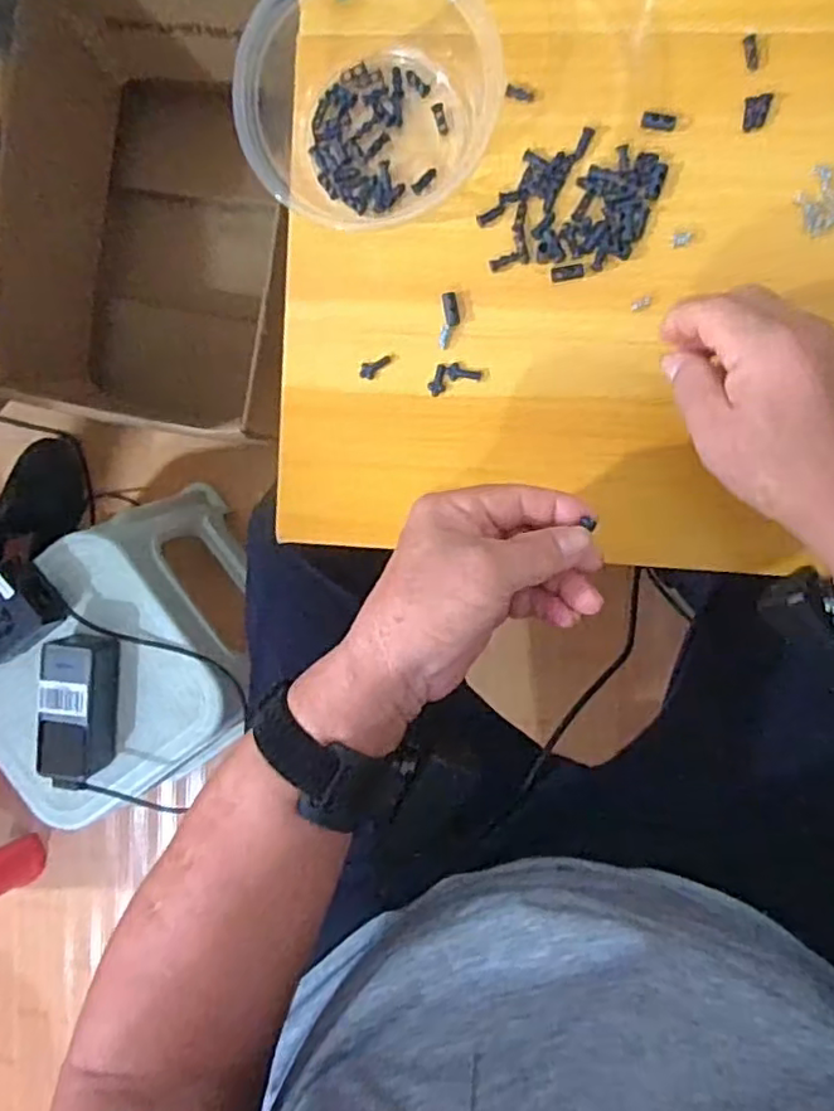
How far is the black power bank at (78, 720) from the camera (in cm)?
72.5
